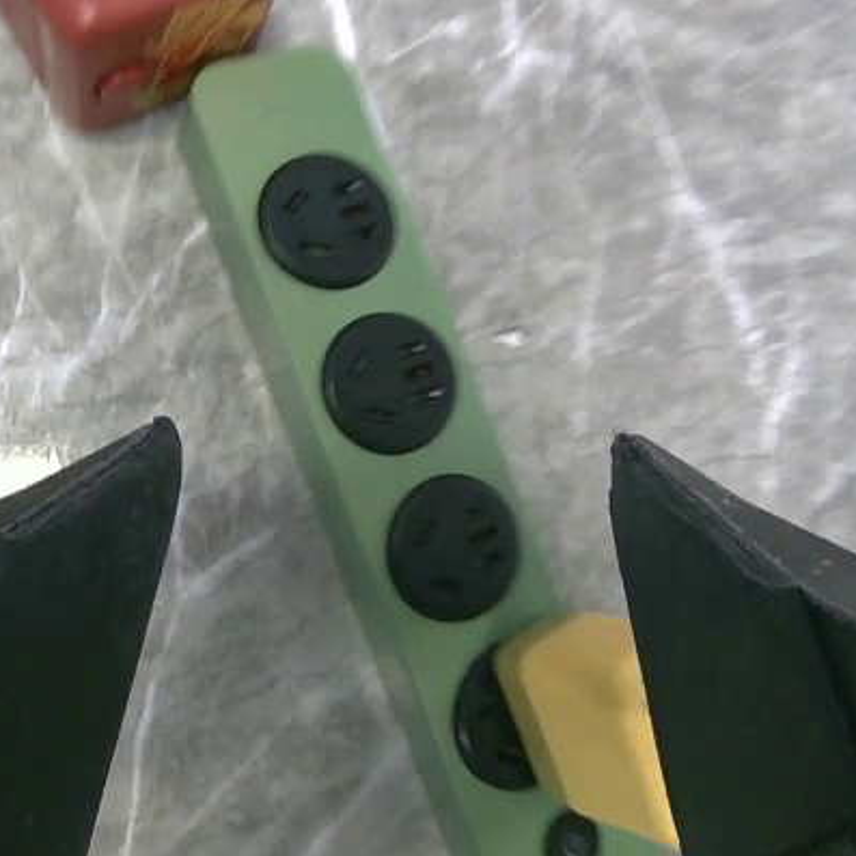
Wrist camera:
Operator: which way does the yellow plug need to move to get to the green power strip? left or right?
[A] right
[B] left
Robot: [B]
Operator: Which direction in the image, down or up, should the yellow plug be moved toward the green power strip?
[A] up
[B] down
Robot: [A]
